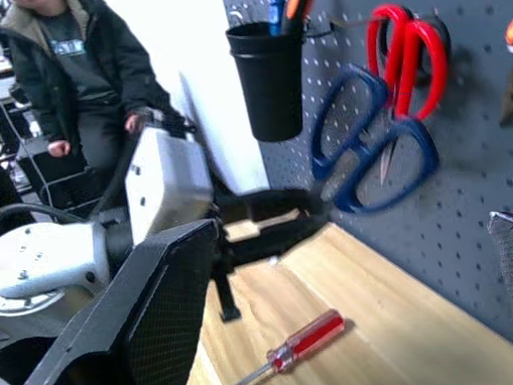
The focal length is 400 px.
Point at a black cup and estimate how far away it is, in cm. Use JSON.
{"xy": [267, 59], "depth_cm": 39.8}
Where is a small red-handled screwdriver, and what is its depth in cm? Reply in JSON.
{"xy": [328, 326], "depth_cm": 40.3}
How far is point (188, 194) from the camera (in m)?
0.187
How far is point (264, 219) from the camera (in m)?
0.273
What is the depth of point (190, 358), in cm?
8.2
